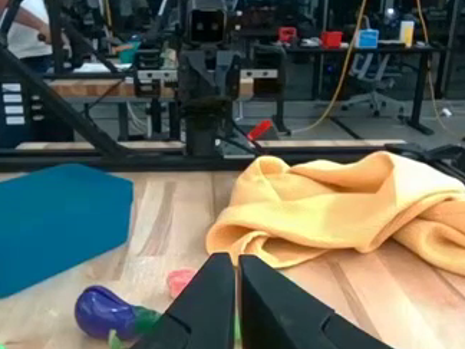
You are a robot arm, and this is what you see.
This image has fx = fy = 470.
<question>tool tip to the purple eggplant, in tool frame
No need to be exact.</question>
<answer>It's 9 centimeters to the left, 16 centimeters down and 21 centimeters forward.</answer>
